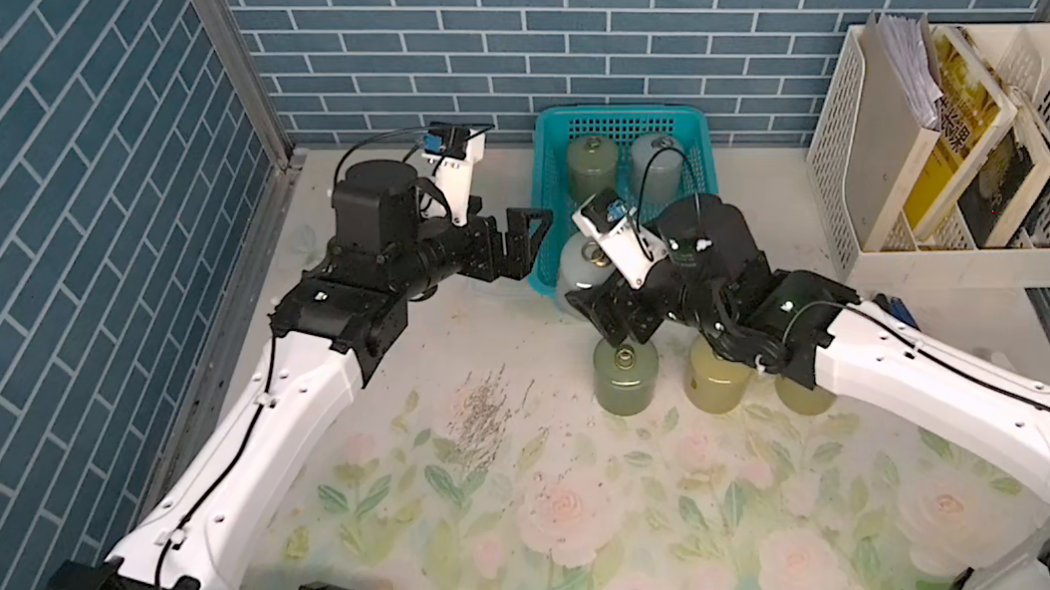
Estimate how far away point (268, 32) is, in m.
1.10
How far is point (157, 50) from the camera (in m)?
0.94
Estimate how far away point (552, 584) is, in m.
0.81
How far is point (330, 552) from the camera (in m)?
0.83
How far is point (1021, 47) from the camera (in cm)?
102.4
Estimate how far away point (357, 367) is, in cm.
54.1
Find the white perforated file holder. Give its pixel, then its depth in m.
(938, 152), 1.016 m
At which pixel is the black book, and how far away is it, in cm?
(1002, 191), 100.3 cm
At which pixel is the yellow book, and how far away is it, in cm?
(975, 108), 94.5 cm
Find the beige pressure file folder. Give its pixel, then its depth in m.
(893, 142), 0.844 m
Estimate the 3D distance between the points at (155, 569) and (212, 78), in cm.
85.1
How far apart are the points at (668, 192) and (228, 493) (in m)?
0.81
